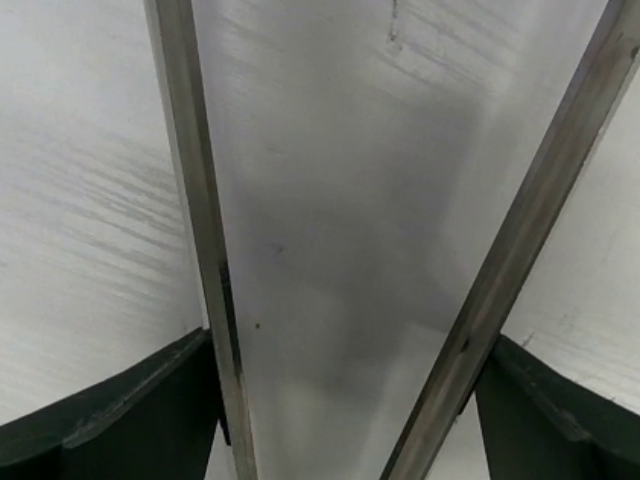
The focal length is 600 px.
Please compare pixel (389, 382) and pixel (47, 8) and say which is nearer to the camera.
=> pixel (47, 8)
What's the camera depth reading for pixel (283, 347)? [millimetres] A rough figure will do. Leave out the unit.
=> 152
Which of these is closer to the viewer: pixel (292, 35) or pixel (218, 436)?
=> pixel (292, 35)
Please compute the straight-line distance between pixel (218, 436) and pixel (389, 382). [millimetres] A rough figure will do. Leave out the unit.
=> 49
Give me the depth of pixel (447, 55). [millimetres] A rough figure will do. Leave out the unit.
=> 128
How far is pixel (283, 347) from pixel (447, 55)? [millimetres] A rough figure will do. Leave out the unit.
=> 80
Camera-to-pixel (634, 231) range? [millimetres] A rough figure will do. Leave out the unit.
=> 141
